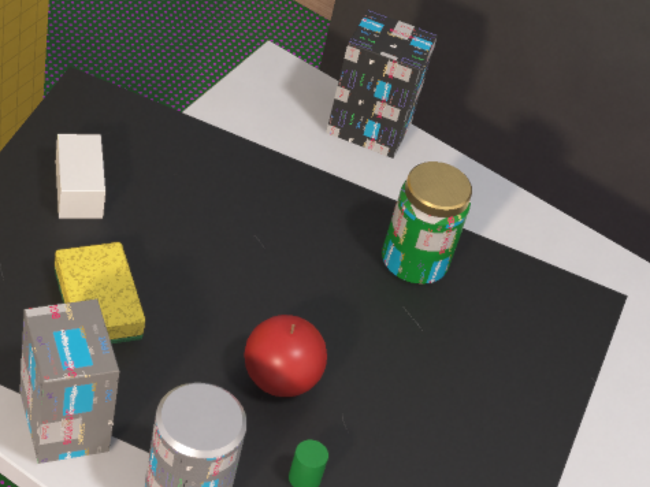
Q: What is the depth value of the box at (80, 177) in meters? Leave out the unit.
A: 1.52
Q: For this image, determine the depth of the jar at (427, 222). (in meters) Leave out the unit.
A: 1.49
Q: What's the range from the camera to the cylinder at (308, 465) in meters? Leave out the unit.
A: 1.35
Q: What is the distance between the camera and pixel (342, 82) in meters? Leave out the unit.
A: 1.62
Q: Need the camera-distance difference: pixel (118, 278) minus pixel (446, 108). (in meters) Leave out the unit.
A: -0.45
